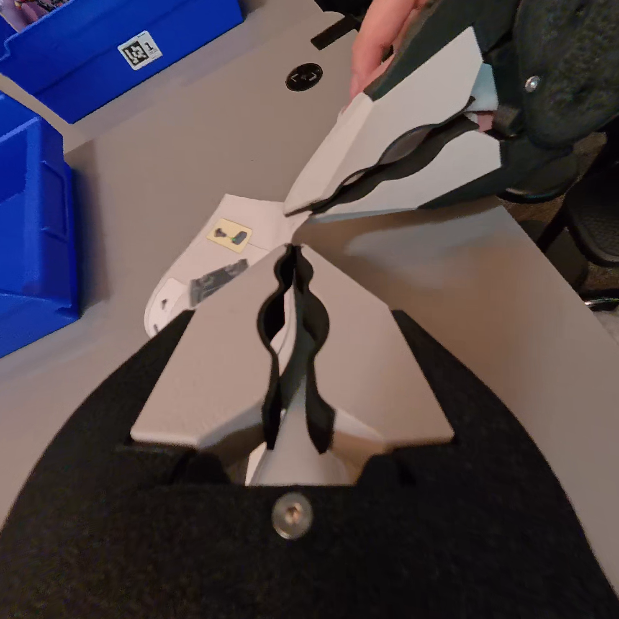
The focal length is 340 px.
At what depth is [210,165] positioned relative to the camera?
11.36 inches

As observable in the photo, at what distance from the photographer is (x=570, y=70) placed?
0.13 meters

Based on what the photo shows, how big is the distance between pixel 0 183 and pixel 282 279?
39.1cm

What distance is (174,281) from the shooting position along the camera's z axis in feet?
0.73

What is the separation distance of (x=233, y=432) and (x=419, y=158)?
145mm

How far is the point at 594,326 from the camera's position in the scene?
0.606ft

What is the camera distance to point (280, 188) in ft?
0.86

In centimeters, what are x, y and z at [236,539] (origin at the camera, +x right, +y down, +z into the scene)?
(-1.1, 3.2, 5.0)

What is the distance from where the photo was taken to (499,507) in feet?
0.19

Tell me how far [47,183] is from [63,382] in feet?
0.54

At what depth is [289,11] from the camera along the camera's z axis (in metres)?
0.38

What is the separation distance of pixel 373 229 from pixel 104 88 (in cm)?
40.7

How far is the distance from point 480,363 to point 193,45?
1.562ft

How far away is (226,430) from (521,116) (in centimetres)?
16.7

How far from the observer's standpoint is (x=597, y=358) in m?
0.18

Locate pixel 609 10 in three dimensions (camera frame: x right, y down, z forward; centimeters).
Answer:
(10.6, -10.7, 11.6)

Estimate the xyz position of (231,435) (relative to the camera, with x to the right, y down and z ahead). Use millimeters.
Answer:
(-16, 24, 67)

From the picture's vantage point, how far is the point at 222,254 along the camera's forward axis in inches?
8.52
